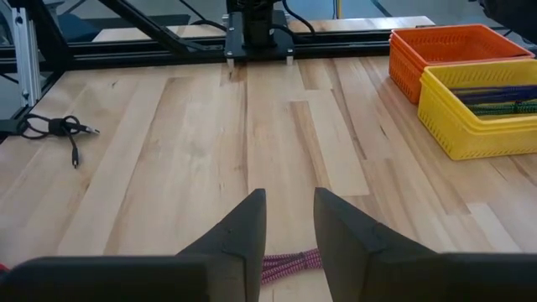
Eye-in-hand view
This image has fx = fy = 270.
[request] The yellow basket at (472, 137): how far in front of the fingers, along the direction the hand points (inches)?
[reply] 7.1
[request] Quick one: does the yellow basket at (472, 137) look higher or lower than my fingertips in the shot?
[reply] higher
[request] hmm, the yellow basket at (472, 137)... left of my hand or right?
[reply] right
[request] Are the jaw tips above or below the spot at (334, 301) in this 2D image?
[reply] above
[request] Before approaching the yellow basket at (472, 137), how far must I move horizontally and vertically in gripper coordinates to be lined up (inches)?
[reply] 8.3 to the right, 1.2 down
